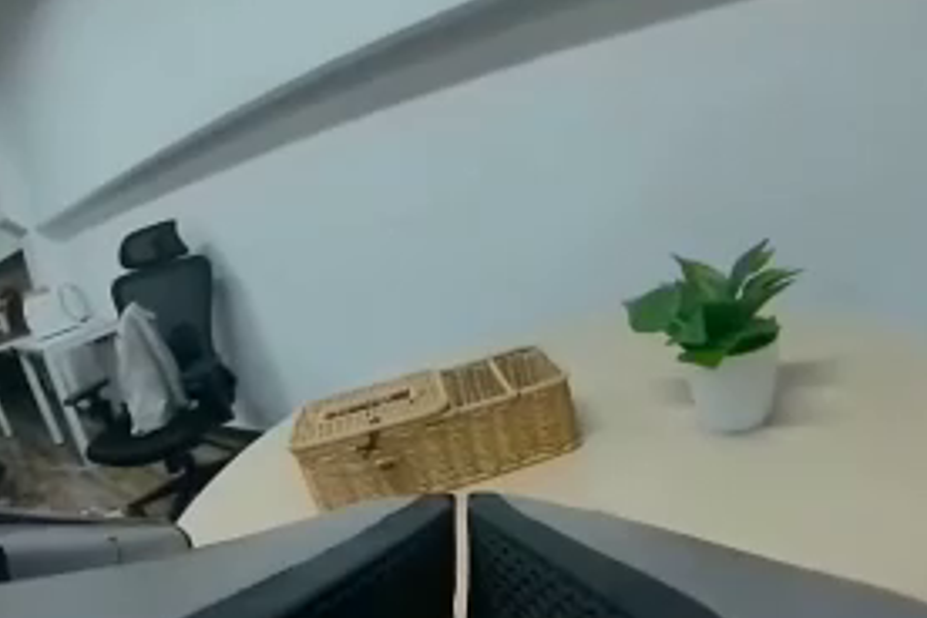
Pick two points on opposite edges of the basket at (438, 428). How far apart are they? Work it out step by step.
Physical span ~ 30.3 cm
Opposite edges: (299, 465), (573, 398)
Apparent span = sqrt((573 - 299)**2 + (465 - 398)**2) = 282 px
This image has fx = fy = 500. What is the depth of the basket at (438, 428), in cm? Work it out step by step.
Distance from the camera = focal length * physical span / apparent span = 500 * 30.3 / 282 = 53.7 cm
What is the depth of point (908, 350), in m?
0.503
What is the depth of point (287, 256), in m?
1.926
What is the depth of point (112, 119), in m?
2.165
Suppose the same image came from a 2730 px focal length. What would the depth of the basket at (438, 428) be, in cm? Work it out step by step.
Distance from the camera = focal length * physical span / apparent span = 2730 * 30.3 / 282 = 293.3 cm
